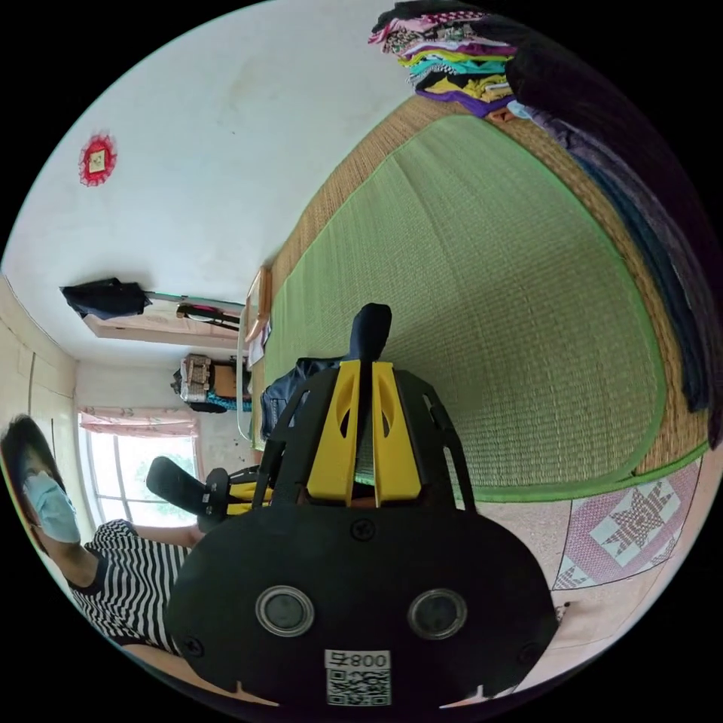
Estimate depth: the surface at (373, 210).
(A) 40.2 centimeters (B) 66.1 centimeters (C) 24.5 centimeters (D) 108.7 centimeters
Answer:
B
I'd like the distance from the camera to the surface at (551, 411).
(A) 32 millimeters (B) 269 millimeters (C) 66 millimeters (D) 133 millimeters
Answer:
B
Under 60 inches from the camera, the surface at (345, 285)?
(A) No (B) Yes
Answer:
B
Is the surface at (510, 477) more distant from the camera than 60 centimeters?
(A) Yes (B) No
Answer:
B
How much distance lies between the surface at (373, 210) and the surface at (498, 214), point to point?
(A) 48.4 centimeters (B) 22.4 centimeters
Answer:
A
